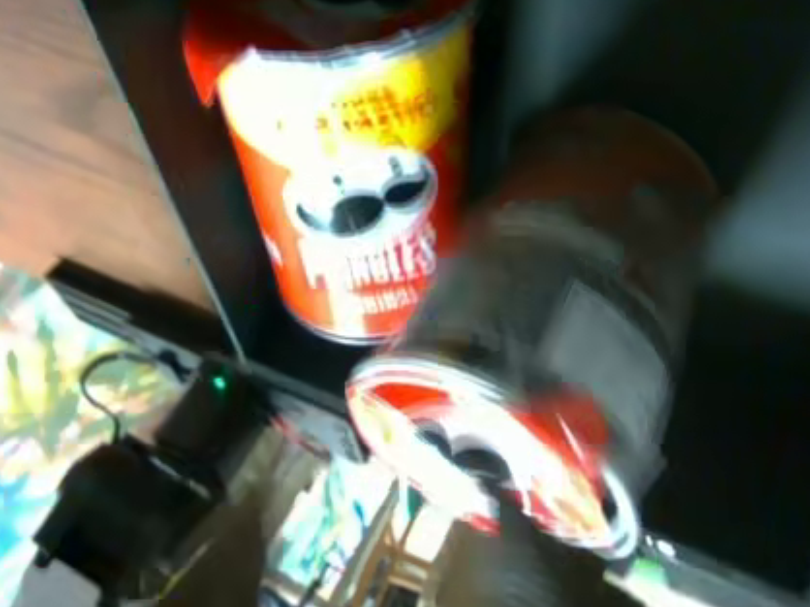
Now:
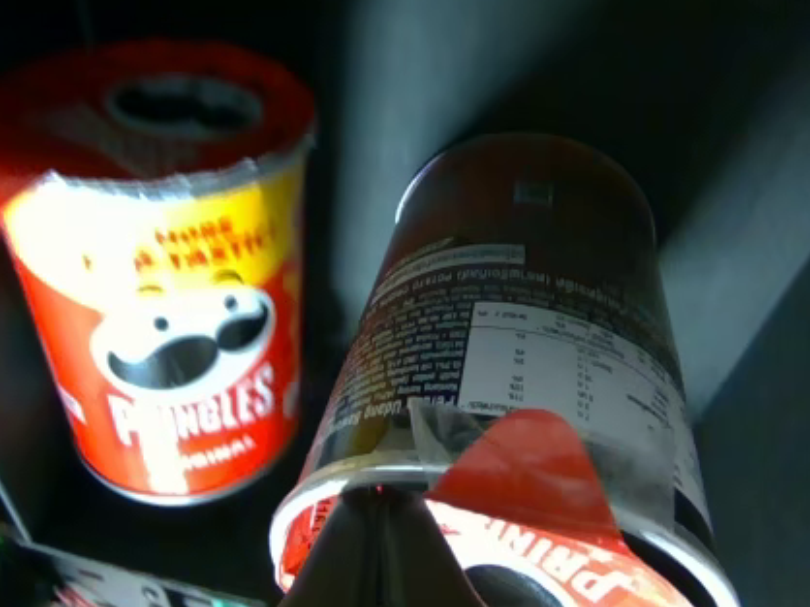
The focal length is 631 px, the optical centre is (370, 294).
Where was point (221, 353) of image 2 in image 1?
[387, 208]
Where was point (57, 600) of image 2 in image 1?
[270, 424]
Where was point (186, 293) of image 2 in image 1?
[357, 155]
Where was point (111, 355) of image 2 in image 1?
[299, 207]
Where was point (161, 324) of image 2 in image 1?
[337, 181]
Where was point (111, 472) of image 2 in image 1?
[302, 308]
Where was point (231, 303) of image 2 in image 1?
[395, 164]
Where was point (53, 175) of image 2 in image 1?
[251, 48]
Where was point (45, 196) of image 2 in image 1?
[247, 67]
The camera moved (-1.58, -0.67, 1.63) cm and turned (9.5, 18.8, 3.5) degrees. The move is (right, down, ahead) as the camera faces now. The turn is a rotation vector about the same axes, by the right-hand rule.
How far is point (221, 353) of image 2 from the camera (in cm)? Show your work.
Match in image 1: (387, 208)
Lens distortion: small
Corrected for the turn = (387, 208) rotated by (-9.5, -18.8, -3.5) degrees = (172, 318)
Parallax in x = 172 - 221 = -49 px
Pixels from centre = 172 - 370 = -198 px
Depth = (focal length × move right - pixels from centre × move ahead) / parallax = (631 × (-1.58) - (-198) × 1.63) / (-49) = (-996.98 - (-322.74)) / (-49) = -674.24 / (-49) = 13.8 cm
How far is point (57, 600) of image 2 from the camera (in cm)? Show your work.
Match in image 1: (270, 424)
Lens distortion: small
Corrected for the turn = (270, 424) rotated by (-9.5, -18.8, -3.5) degrees = (38, 576)
Parallax in y = 576 - 600 = -24 px
Pixels from centre = 576 - 294 = 282 px
Depth = (focal length × move down - pixels from centre × move ahead) / parallax = (631 × (-0.67) - 282 × 1.63) / (-24) = (-422.77 - 459.66) / (-24) = -882.43 / (-24) = 36.8 cm
